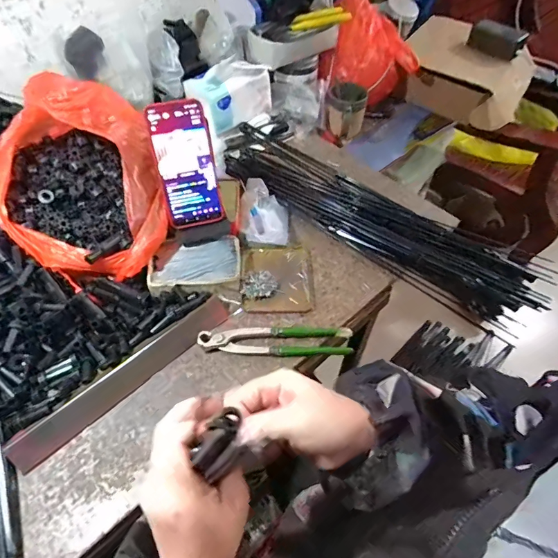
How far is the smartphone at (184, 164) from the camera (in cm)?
53.8
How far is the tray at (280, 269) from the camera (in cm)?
58.6
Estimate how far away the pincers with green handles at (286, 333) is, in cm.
51.8
